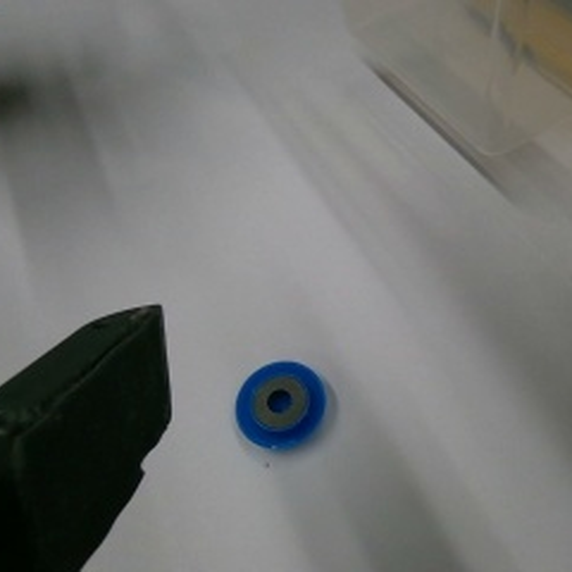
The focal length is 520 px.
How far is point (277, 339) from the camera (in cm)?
18.8
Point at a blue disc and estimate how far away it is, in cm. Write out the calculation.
Location: (280, 399)
Edges: (237, 406), (325, 406)
Size in pixels = 325 - 237 = 88 px
Actual size ~ 2.9 cm
Depth = focal length * actual size / size in pixels = 520 * 2.9 / 88 = 17.1 cm
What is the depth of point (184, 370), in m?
0.185
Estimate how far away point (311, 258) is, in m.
0.207
